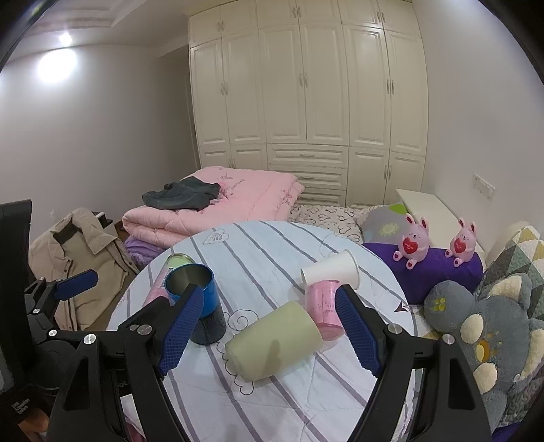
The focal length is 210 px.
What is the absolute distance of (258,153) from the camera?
2.048 m

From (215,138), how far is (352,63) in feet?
5.270

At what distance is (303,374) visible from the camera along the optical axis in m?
0.230

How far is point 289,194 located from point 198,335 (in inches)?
49.95

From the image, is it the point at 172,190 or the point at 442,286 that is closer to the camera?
the point at 442,286

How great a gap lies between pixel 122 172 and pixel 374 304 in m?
2.866

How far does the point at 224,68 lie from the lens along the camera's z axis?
161.8 cm

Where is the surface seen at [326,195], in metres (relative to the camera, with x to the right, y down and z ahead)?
(0.594, -0.381, 2.063)

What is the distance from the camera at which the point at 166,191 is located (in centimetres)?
121.2

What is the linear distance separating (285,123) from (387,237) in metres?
1.422

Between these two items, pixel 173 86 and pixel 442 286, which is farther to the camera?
pixel 173 86

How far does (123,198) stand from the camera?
2.222m

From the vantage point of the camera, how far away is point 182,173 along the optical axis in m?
3.412

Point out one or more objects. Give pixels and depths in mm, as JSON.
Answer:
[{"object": "white paper cup", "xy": [332, 270], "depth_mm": 320}, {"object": "green cup", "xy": [274, 342], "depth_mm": 214}]

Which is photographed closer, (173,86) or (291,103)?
(291,103)

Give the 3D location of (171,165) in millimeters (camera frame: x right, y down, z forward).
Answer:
(-1605, -1116, 3097)

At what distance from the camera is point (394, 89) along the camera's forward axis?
1305 millimetres

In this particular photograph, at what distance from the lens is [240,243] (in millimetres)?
508
